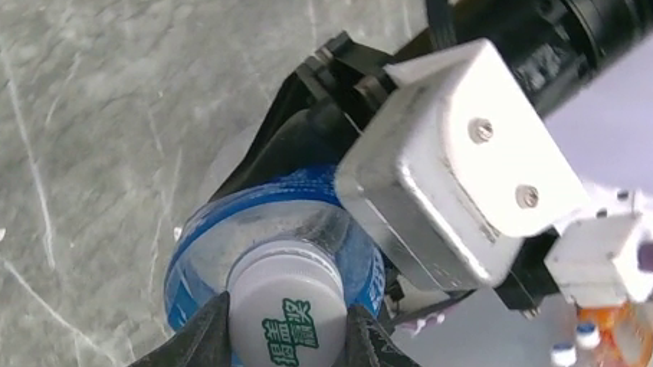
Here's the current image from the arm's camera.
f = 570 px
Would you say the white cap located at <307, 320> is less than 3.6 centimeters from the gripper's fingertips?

yes

